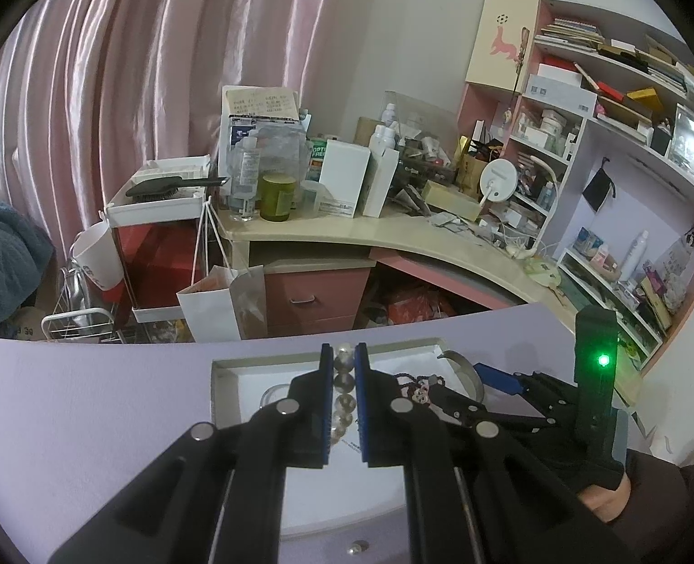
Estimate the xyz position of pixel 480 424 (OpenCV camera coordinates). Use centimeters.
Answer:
(3.7, 3.9, 6.4)

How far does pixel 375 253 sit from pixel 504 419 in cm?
61.4

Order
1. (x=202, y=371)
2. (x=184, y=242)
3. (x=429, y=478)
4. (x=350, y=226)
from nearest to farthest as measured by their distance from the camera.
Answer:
1. (x=429, y=478)
2. (x=202, y=371)
3. (x=184, y=242)
4. (x=350, y=226)

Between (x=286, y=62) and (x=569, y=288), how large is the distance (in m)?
1.141

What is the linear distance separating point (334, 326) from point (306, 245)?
0.282m

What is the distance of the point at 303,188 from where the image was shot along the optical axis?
64.3 cm

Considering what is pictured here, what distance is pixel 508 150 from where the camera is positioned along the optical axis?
0.834 m

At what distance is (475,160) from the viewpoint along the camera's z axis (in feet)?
3.033

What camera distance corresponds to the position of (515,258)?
79.7 cm

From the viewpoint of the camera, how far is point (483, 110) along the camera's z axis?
98.4 centimetres

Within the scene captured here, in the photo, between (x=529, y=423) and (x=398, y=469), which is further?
(x=398, y=469)

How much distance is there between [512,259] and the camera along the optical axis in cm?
78.9

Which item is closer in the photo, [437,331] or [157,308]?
[437,331]

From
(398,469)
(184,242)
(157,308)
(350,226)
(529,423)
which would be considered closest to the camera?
(529,423)

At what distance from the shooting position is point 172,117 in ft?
1.835

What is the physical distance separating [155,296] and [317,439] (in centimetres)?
60.2

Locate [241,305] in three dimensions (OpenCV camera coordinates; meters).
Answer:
(-0.226, 0.050, 0.565)

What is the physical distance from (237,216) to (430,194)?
0.620 metres

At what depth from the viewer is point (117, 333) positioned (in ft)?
1.657

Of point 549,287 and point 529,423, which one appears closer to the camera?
point 529,423

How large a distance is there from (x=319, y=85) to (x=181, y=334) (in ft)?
2.888

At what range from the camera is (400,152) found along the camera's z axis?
85.5cm

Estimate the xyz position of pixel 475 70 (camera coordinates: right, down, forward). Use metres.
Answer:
(0.542, -0.892, 0.830)
